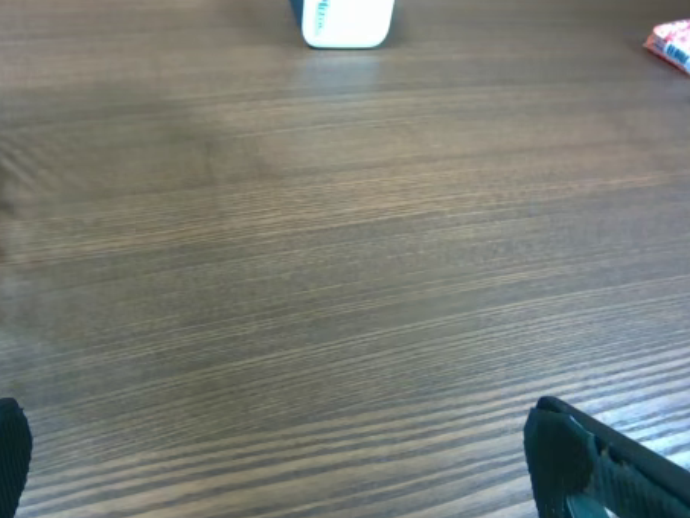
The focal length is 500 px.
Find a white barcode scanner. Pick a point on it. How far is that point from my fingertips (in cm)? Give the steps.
Where the fingertips would meet: pixel (277, 424), depth: about 9.5 cm
White barcode scanner: pixel (340, 2), depth: about 45.5 cm
Ahead = object depth - fingertip depth = 45.5 - 9.5 = 36.0 cm
Right of the fingertips: about 5.4 cm
Down from the fingertips: about -26.2 cm
Total distance = sqrt(ahead^2 + right^2 + down^2) = sqrt(36.0^2 + 5.4^2 + (-26.2)^2) = 44.9 cm
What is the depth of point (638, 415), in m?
0.250
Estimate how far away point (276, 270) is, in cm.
29.2
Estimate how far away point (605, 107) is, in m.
0.461
